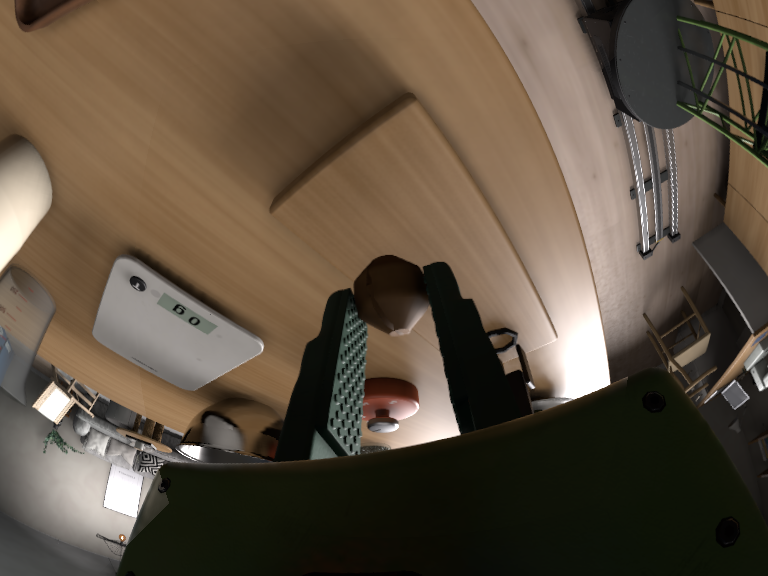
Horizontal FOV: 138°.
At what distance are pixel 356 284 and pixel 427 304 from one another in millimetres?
29

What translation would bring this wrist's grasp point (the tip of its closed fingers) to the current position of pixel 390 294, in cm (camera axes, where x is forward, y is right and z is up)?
(-3.1, -0.2, -0.4)

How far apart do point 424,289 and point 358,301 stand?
0.026 m

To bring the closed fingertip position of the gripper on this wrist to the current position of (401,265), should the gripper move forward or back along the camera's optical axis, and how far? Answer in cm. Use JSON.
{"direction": "back", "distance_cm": 2.5}

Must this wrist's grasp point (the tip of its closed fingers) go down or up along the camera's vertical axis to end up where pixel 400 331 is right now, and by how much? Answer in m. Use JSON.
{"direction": "down", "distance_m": 0.019}

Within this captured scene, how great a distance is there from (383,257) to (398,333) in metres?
0.031

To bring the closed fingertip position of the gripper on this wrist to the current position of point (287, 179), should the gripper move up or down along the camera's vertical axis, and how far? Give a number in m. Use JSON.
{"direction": "up", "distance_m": 0.066}

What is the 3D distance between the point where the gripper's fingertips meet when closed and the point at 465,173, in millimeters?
77

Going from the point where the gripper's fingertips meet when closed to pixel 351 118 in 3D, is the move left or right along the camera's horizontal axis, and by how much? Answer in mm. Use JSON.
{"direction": "left", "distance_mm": 22}

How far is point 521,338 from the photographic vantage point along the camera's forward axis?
29.1cm

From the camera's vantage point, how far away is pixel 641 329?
2024mm

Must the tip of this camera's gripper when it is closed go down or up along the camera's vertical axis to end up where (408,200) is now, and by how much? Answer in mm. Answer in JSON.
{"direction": "up", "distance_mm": 49}

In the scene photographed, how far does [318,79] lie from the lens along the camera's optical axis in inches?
5.52

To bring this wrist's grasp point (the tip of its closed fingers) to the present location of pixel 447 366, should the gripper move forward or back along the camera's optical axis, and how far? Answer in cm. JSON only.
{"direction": "back", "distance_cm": 7.0}

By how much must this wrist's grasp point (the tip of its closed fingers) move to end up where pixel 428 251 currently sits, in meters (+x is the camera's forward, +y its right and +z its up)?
(0.062, 0.025, 0.022)

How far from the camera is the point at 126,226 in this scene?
0.649 ft

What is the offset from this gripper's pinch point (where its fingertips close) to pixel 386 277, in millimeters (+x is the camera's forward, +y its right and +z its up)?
(-28, -3, 2)

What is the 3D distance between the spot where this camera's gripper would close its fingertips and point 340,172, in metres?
0.069

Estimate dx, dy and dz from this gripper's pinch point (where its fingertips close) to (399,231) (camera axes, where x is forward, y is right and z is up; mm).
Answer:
(49, 6, 33)

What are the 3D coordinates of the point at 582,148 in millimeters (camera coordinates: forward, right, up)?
(1010, 791, 556)
